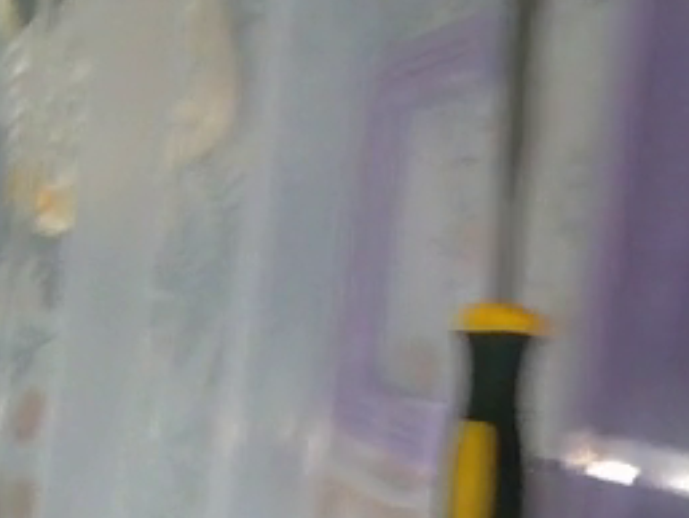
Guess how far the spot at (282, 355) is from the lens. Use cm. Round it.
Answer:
Around 36 centimetres.
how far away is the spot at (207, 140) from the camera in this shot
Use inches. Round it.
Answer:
Around 16 inches.
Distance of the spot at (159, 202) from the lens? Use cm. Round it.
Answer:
About 42 centimetres from the camera.
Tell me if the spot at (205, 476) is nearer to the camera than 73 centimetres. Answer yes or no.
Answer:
Yes.
